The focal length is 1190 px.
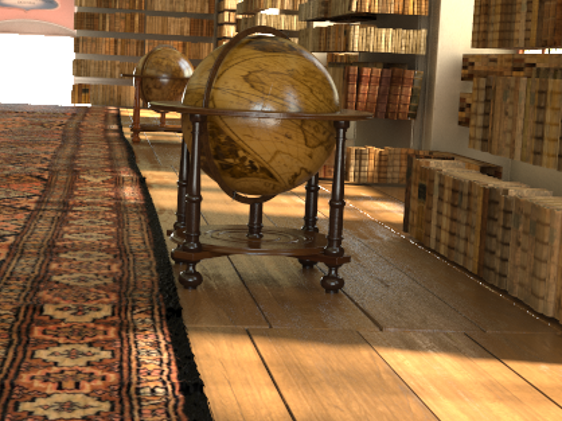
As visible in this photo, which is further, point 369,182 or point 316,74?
point 369,182

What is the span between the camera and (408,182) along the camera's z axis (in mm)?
8839

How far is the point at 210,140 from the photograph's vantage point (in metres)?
6.46

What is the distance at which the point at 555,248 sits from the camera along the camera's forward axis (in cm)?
600

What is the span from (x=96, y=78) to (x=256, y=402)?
1032 inches

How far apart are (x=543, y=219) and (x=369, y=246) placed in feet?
7.68

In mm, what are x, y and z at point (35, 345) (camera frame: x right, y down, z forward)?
(-1015, 556, 4904)

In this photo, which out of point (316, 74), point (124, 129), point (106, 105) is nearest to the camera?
point (316, 74)

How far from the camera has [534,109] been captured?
7.35 metres

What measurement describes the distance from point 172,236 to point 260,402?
255 centimetres

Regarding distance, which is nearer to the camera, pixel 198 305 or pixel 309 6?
pixel 198 305

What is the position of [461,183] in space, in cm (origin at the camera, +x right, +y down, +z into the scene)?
(114, -17, 754)

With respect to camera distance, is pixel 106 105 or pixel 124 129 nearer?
pixel 124 129

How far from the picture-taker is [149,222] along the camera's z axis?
8.77m

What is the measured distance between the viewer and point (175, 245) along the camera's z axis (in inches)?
312

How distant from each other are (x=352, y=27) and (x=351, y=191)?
191cm

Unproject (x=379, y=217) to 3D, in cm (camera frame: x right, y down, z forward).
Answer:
(83, 6, 1007)

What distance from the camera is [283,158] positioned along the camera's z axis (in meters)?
6.43

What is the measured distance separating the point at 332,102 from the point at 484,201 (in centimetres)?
117

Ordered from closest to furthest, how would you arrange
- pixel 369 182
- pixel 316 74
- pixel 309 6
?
pixel 316 74 < pixel 369 182 < pixel 309 6

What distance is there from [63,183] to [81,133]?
725cm

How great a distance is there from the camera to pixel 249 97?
250 inches

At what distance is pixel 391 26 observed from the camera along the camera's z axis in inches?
574
